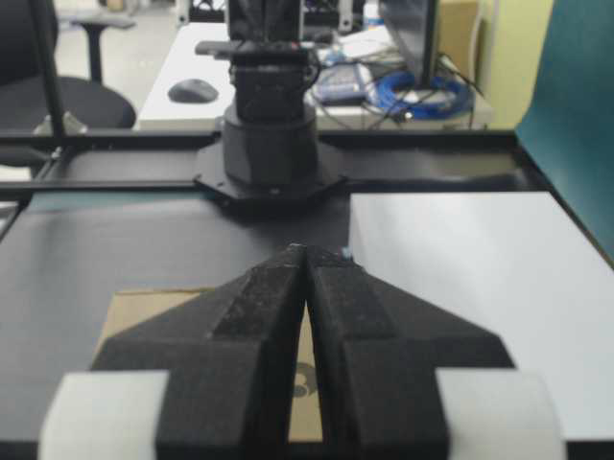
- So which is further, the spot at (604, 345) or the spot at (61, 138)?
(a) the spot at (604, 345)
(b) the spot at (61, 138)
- b
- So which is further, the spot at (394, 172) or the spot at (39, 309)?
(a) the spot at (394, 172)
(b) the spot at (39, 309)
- a
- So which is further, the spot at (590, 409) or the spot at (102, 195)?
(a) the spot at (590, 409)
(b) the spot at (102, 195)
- b
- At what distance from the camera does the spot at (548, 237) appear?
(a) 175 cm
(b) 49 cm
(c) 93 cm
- b
